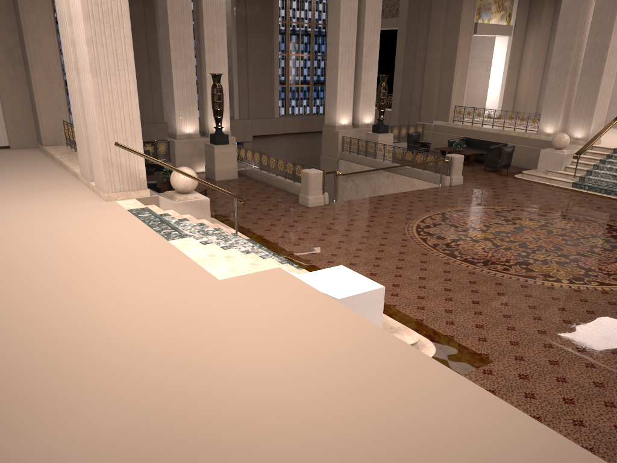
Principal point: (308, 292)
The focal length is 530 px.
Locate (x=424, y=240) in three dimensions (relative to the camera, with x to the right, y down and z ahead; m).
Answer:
(2.27, -1.02, 10.39)

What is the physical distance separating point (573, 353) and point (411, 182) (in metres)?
10.4

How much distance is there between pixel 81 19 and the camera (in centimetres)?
771

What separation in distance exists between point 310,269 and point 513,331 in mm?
3364

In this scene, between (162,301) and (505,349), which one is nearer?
(162,301)

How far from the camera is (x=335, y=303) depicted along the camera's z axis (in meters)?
5.26

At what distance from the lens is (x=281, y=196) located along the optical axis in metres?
13.5

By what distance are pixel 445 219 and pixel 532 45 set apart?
1472 cm

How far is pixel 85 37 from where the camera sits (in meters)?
7.78

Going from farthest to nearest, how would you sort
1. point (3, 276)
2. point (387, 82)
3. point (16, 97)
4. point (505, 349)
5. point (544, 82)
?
point (387, 82) > point (544, 82) > point (16, 97) > point (505, 349) > point (3, 276)

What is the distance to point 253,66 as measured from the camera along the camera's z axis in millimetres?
23050

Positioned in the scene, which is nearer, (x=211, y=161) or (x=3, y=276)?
(x=3, y=276)

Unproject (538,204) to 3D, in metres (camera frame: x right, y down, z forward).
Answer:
(5.72, -2.18, 13.19)

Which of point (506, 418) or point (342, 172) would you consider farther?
point (342, 172)

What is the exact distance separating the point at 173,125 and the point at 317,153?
12276mm

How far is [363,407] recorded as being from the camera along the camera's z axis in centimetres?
369

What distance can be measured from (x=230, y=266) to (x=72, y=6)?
5.18 meters

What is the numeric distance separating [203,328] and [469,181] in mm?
12838

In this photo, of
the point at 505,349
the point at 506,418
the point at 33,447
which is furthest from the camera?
the point at 505,349

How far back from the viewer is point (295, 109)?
25.7 metres

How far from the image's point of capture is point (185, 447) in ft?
10.8

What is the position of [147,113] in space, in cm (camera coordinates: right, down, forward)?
(-644, -719, 2127)

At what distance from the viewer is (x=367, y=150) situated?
60.0 feet
